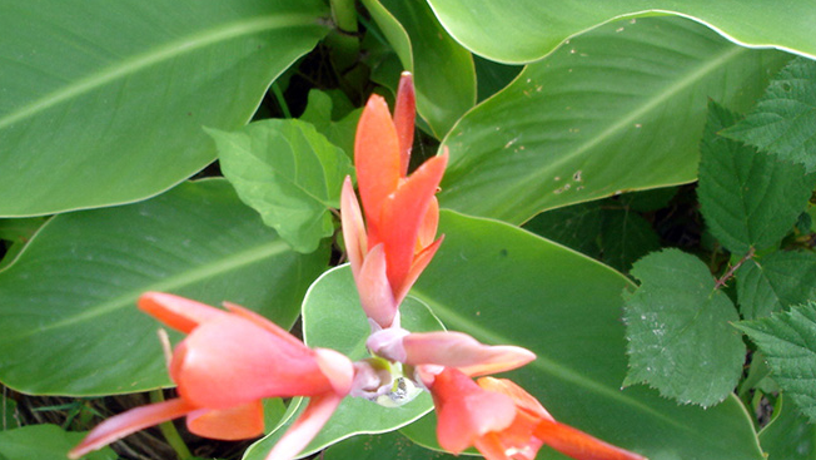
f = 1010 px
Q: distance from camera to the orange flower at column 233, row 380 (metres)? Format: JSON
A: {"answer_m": 0.283}
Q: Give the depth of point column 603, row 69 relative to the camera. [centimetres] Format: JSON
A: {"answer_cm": 55.5}
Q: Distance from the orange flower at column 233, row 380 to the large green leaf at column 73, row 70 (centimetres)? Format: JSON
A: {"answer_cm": 31.2}
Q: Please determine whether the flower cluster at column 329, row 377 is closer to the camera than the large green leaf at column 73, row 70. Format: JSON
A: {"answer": true}
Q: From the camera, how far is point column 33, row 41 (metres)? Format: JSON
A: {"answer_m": 0.527}
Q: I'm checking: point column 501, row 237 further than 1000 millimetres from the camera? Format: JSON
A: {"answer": false}
